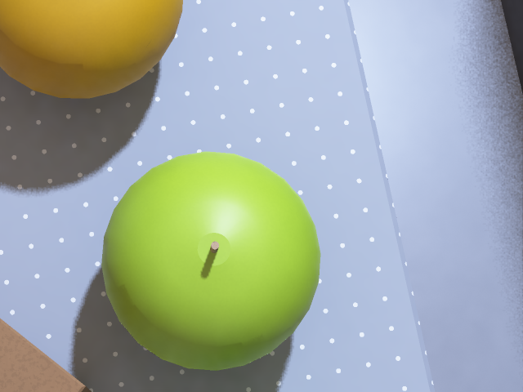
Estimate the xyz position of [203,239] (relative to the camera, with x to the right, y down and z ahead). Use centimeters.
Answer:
(-1.8, 1.4, 55.5)

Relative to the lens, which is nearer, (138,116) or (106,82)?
(106,82)

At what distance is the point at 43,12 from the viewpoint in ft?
1.856

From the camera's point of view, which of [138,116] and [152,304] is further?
[138,116]

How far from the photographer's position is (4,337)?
22.26 inches

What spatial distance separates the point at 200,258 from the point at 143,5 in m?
0.086

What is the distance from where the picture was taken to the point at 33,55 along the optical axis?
0.573 meters

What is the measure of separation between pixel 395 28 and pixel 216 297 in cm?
97.0

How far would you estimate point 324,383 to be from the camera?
0.617 metres

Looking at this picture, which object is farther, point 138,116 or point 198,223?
point 138,116

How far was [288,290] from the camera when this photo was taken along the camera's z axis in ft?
1.849

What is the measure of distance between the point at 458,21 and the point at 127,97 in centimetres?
90.9

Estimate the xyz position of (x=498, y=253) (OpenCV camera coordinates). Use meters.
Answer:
(0.200, 0.048, 1.477)

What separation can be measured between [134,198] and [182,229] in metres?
0.024

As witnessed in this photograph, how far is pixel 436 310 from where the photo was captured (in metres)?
1.467

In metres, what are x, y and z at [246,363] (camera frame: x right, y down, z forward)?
(-0.005, 0.055, 0.578)

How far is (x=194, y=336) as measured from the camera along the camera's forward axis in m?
0.560

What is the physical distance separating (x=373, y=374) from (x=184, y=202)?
10.6 cm

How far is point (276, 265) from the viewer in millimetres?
560

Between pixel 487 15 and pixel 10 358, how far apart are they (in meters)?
1.002

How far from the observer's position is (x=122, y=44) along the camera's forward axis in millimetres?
574
